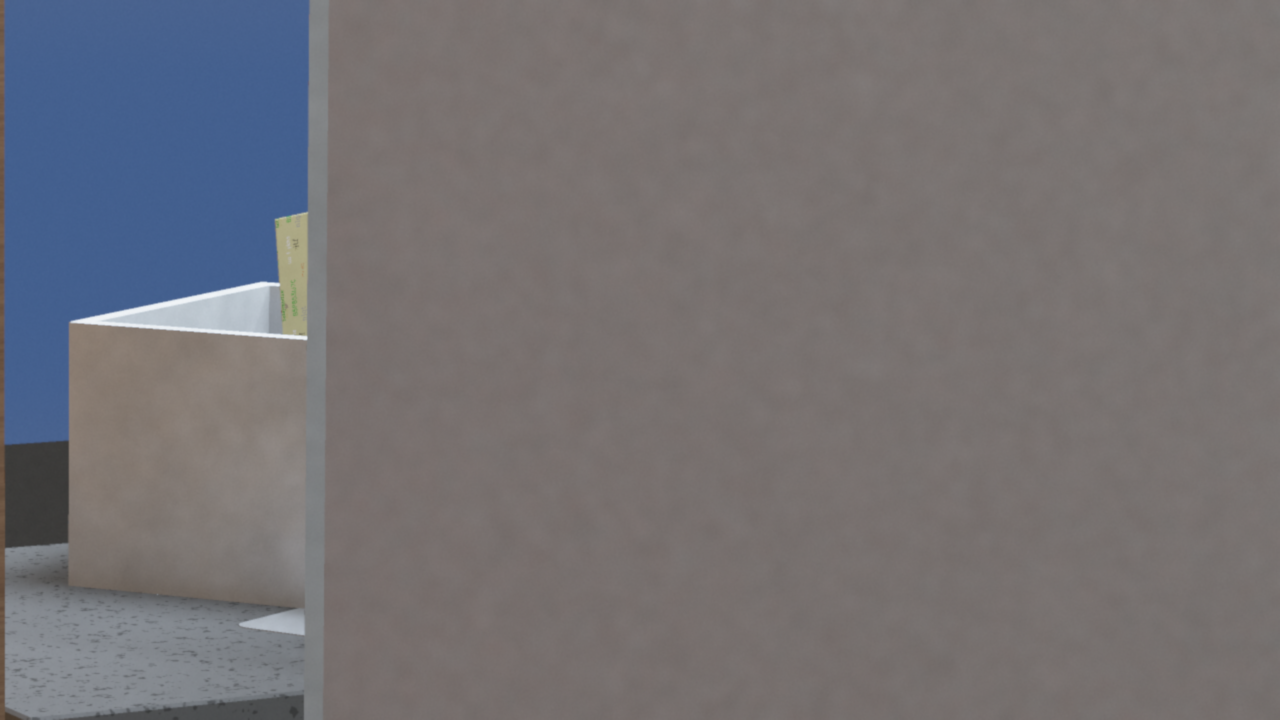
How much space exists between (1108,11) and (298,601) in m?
0.739

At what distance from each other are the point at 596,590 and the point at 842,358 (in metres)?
0.183

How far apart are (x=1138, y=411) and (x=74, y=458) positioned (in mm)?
792

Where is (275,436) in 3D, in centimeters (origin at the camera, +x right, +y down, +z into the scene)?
(-22.8, 4.8, 301.7)

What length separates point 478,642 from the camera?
2397 millimetres

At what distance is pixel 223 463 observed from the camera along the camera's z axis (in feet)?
9.955

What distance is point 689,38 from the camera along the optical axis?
2.420 m

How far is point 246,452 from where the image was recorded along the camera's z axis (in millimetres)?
3027

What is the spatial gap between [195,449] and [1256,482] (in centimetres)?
73.4

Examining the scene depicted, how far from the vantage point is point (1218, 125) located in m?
2.602

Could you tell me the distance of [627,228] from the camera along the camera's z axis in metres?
2.414

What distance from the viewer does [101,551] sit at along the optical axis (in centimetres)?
307.7

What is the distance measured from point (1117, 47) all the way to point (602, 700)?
0.451 m

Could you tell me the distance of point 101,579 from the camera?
3080 mm

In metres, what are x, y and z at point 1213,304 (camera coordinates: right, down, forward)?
(0.311, -0.030, 2.615)

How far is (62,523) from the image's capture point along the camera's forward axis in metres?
7.017

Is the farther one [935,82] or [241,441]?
[241,441]

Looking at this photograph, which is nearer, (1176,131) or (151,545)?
(1176,131)

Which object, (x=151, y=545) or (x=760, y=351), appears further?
(x=151, y=545)

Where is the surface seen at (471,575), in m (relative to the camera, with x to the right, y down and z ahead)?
(-0.083, 0.107, 2.390)

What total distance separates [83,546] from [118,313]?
0.506 feet
